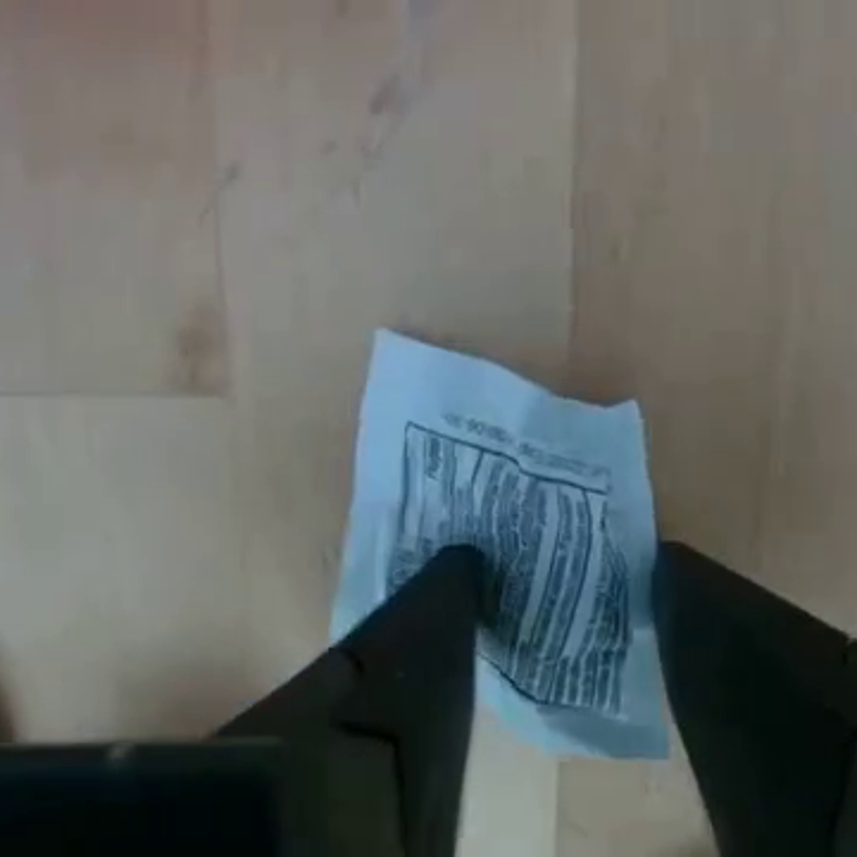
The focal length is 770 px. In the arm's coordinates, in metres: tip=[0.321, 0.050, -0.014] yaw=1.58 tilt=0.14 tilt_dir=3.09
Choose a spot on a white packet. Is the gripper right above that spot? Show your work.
White packet: at (498, 465)
Going straight down, the gripper lands at: (558, 570)
Gap right in the picture ~ -0.008 m
Gap up in the picture ~ 0.018 m
Picture right, in the arm's axes = (cos(yaw), sin(yaw)) = (cos(1.58), sin(1.58)) = (-0.009, 1.000)
Picture up, in the arm's axes = (-sin(yaw), cos(yaw)) = (-1.000, -0.009)
Move = gap right * picture right + gap up * picture up = -0.008 * (-0.009, 1.000) + 0.018 * (-1.000, -0.009) = (-0.018, -0.008) m
New position = tip + move = (0.321, 0.050) + (-0.018, -0.008) = (0.303, 0.042) m
Length of the move = sqrt((-0.018)**2 + (-0.008)**2) = 0.01970 m
Lined up (within 0.02 m)? 0.01970 < 0.02, so yes
